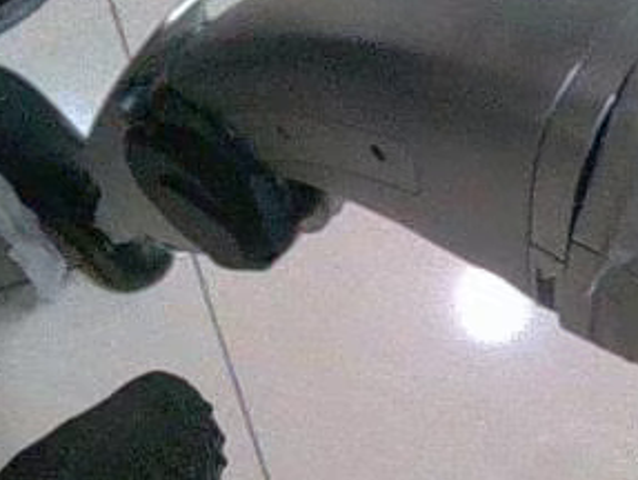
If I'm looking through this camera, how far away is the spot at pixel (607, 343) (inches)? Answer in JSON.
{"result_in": 7.7}
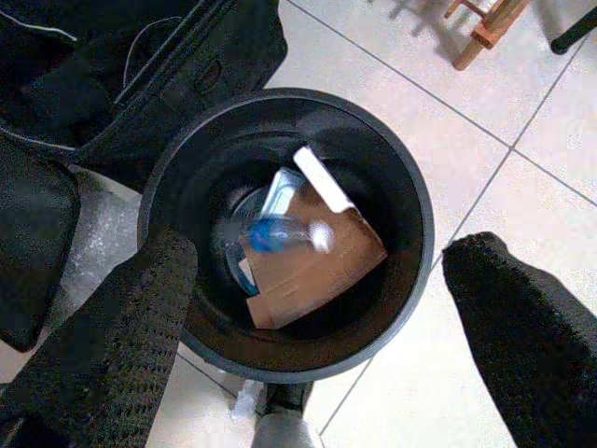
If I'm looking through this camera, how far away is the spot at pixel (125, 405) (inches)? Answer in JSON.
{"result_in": 2.5}
